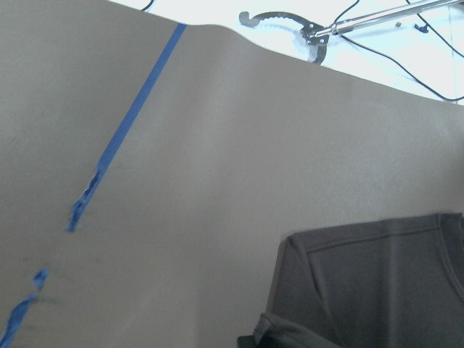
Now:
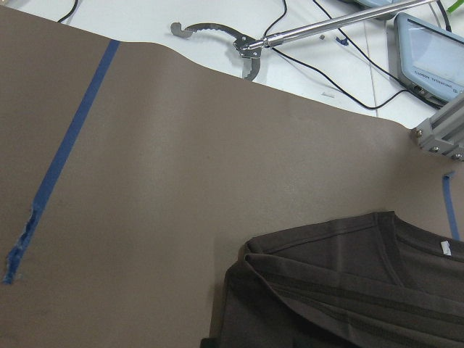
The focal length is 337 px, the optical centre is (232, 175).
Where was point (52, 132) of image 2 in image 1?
[119, 104]
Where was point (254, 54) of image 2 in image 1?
[321, 41]
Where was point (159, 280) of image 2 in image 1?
[202, 245]
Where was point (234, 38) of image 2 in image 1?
[301, 26]
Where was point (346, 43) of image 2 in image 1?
[426, 31]
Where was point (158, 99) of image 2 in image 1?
[217, 78]
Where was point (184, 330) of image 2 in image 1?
[222, 294]
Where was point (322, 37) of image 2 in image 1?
[398, 24]
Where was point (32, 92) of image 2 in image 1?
[105, 68]
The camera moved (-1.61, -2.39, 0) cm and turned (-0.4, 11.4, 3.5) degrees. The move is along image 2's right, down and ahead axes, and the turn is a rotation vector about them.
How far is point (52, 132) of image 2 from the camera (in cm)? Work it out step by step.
Same point in image 1: (119, 104)
Lens distortion: small
Corrected for the turn = (119, 104) rotated by (0.4, -11.4, -3.5) degrees = (33, 105)
Parallax in y = 105 - 132 = -27 px
Pixels from centre = 105 - 175 = -70 px
Depth = (focal length * move down - pixels from centre * move ahead) / parallax = (337 * (-2.39) - (-70) * 0) / (-27) = (-805.43 - 0) / (-27) = -805.43 / (-27) = 29.8 cm
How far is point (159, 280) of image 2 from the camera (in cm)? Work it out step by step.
Same point in image 1: (202, 245)
Lens distortion: small
Corrected for the turn = (202, 245) rotated by (0.4, -11.4, -3.5) degrees = (137, 249)
Parallax in y = 249 - 280 = -31 px
Pixels from centre = 249 - 175 = 74 px
Depth = (focal length * move down - pixels from centre * move ahead) / parallax = (337 * (-2.39) - 74 * 0) / (-31) = (-805.43 - 0) / (-31) = -805.43 / (-31) = 26.0 cm
